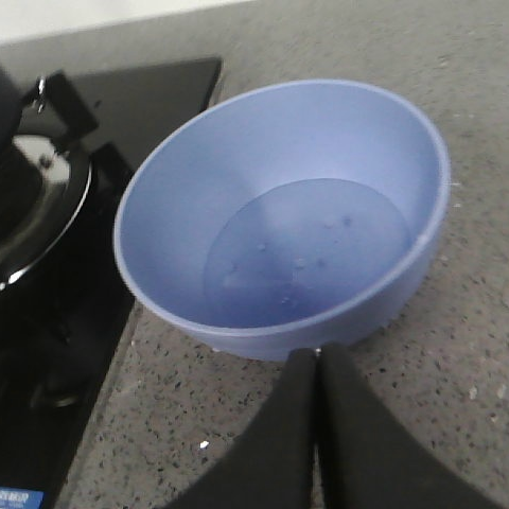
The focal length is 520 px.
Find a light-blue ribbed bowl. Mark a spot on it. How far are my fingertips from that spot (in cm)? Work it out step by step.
Where the fingertips would meet: at (323, 384), depth ≈ 11.7 cm
Light-blue ribbed bowl: at (279, 225), depth ≈ 29.3 cm
Forward = object depth - fingertip depth = 29.3 - 11.7 = 17.6 cm
Right of the fingertips ≈ -2.4 cm
Down from the fingertips ≈ -4.2 cm
Total distance = sqrt(forward^2 + right^2 + down^2) = sqrt(17.6^2 + (-2.4)^2 + (-4.2)^2) = 18.3 cm
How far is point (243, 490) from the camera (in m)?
0.064
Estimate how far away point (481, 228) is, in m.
0.277
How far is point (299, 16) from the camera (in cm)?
46.1
